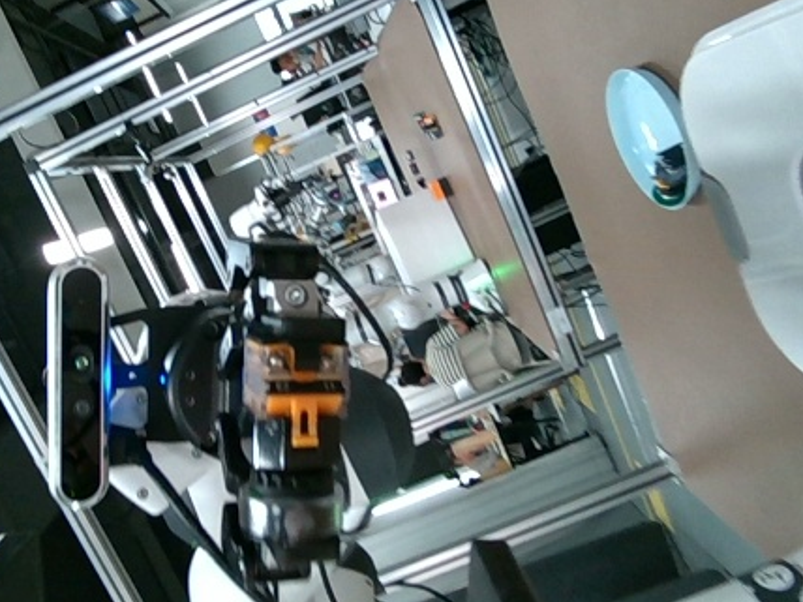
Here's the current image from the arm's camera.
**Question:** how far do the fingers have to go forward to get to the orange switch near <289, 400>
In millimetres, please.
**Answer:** 74

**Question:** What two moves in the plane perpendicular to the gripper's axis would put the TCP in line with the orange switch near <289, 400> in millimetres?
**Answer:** 5 right, then 16 up

